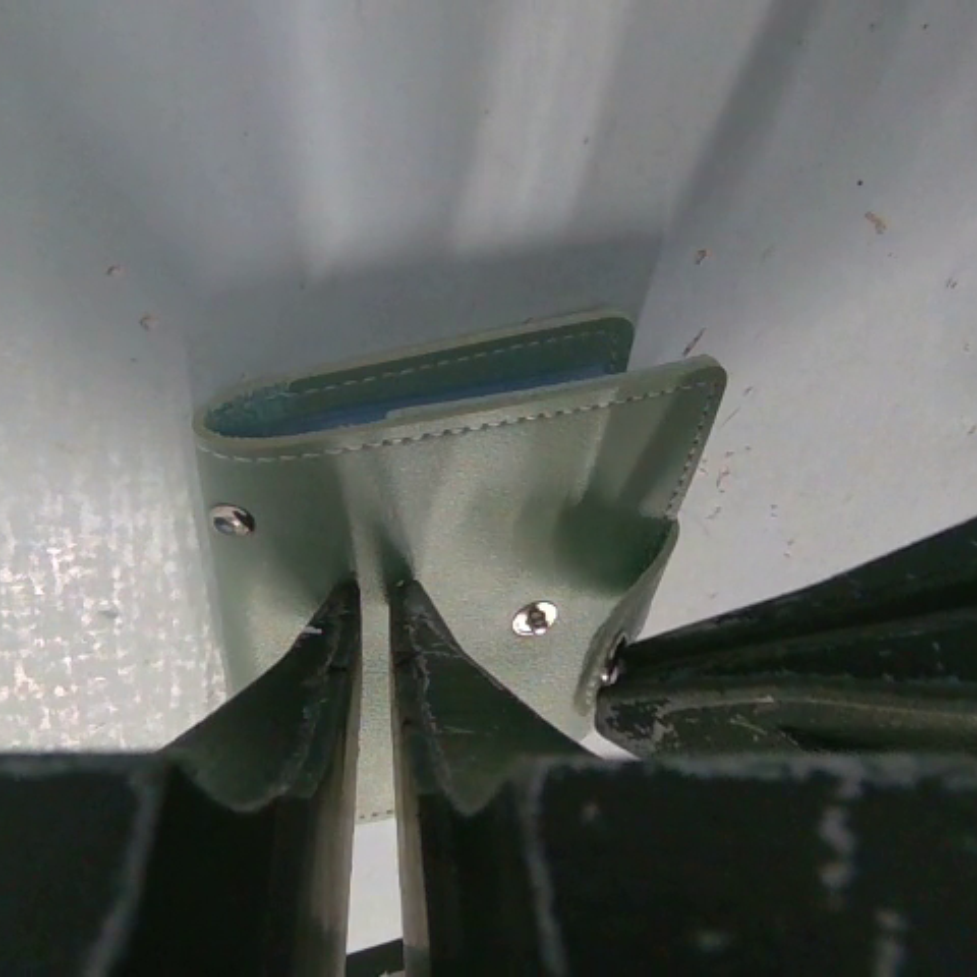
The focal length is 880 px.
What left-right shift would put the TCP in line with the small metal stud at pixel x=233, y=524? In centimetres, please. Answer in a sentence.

I need to move sideways to line up with the small metal stud at pixel x=233, y=524, and the move is 2.0 centimetres left.

